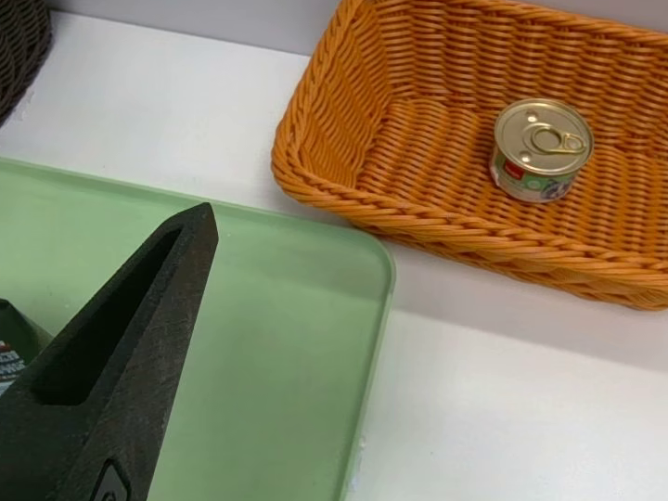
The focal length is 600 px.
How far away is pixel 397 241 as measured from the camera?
40.8cm

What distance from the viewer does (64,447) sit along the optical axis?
0.219ft

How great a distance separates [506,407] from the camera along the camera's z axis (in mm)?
347

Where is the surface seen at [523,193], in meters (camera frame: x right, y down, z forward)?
(0.128, -0.039, 0.397)

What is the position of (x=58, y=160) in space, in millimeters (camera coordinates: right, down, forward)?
(-199, -66, 458)

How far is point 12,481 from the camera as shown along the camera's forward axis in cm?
6.3

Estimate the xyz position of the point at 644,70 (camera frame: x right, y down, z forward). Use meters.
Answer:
(0.214, -0.124, 0.395)

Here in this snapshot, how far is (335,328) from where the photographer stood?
37.6cm

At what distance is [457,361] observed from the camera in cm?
36.4

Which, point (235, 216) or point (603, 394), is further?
point (235, 216)

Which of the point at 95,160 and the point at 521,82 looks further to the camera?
the point at 95,160

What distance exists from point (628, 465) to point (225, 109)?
14.77 inches

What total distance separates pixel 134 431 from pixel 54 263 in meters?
0.363

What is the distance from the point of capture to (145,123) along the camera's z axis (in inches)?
18.69

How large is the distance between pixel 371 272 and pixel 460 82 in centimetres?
16.6

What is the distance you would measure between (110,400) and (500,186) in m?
0.369

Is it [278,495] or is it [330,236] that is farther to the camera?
[330,236]

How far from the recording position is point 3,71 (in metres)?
0.455

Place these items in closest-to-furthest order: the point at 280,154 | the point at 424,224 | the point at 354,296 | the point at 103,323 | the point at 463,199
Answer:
the point at 103,323
the point at 424,224
the point at 280,154
the point at 354,296
the point at 463,199

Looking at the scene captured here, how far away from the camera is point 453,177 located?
42.2cm

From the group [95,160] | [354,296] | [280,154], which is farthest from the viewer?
[95,160]

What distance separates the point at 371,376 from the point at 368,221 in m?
0.095

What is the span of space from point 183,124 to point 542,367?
12.46 inches
